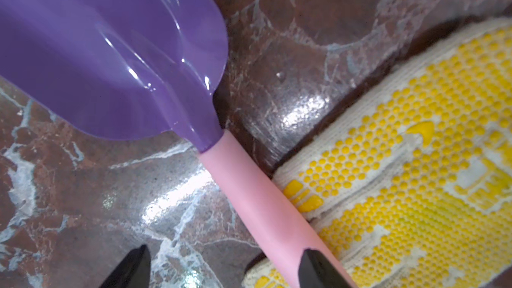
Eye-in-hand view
Suppose the image were accidentally flipped horizontally. Would the yellow glove then show up to the left or right of the purple shovel?
Answer:
left
Were the yellow glove swapped with the purple shovel, would the yellow glove move toward the right side of the frame?
Answer:
no
Suppose the wrist-camera picture is spun 180 degrees. Of the purple shovel or the yellow glove, which ends up closer to the image's bottom?
Answer:
the purple shovel
